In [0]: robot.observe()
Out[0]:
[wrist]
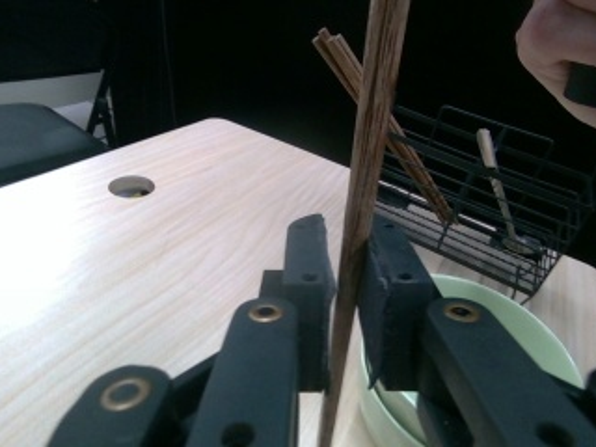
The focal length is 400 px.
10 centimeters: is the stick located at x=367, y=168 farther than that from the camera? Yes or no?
No.
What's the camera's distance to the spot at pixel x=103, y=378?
5.7 centimeters.
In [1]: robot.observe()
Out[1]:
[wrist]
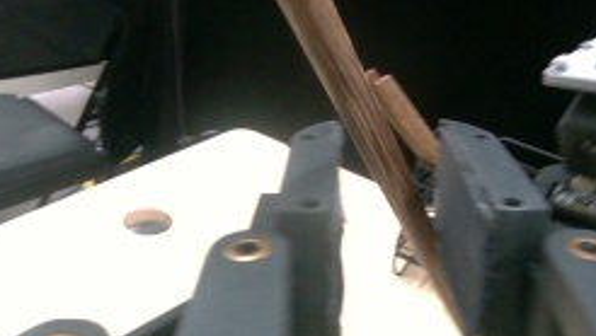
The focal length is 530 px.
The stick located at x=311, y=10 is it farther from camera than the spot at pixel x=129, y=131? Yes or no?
No.
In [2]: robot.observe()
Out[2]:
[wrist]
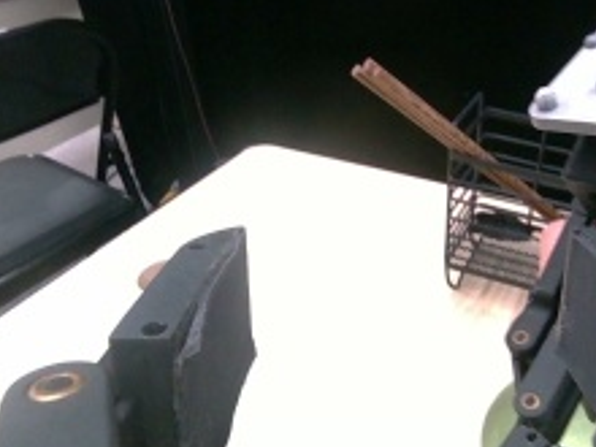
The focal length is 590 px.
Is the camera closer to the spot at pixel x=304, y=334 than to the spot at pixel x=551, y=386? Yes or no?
No.
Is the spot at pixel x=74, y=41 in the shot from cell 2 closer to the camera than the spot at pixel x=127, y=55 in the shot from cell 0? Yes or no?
Yes.
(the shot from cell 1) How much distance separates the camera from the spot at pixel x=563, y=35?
107.2 centimeters.
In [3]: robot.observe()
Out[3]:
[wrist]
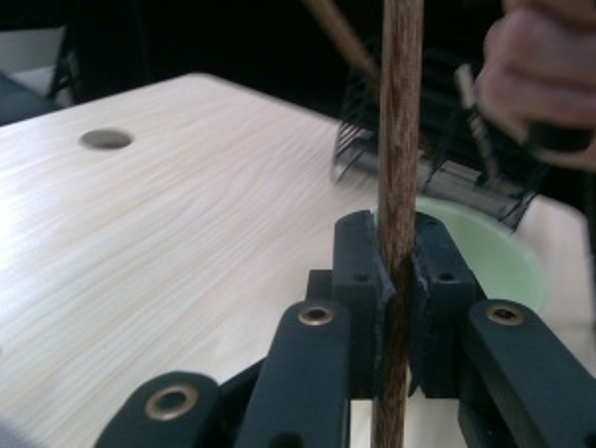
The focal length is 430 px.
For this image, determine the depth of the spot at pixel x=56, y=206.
37.6 centimeters.
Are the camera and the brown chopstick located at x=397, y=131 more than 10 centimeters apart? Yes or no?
No.
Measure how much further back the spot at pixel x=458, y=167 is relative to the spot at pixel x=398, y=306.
41.7 centimeters.
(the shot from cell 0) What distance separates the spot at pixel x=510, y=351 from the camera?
6.1 centimeters.
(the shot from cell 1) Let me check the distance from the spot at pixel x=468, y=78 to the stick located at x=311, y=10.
120.8 centimeters.
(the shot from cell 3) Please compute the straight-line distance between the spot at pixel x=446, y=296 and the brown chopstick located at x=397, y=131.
3.3 centimeters.
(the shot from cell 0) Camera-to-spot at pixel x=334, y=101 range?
120.7 centimeters.
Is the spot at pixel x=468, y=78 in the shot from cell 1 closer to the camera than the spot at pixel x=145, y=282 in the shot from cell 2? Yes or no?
No.
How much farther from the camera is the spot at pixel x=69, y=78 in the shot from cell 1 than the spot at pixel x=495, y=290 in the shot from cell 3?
145.3 centimeters.
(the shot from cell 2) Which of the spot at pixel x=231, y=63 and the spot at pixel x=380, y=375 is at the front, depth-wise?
The spot at pixel x=380, y=375.
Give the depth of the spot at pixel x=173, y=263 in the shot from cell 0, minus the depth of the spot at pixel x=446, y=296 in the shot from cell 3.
29.2 centimeters.
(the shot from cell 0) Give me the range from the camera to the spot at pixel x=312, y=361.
8.0 centimeters.
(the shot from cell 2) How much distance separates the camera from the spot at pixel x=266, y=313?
47.6 centimeters.
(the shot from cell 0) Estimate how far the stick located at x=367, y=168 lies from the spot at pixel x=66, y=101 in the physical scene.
172.5 centimeters.
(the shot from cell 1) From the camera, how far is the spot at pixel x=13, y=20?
82.6 centimeters.
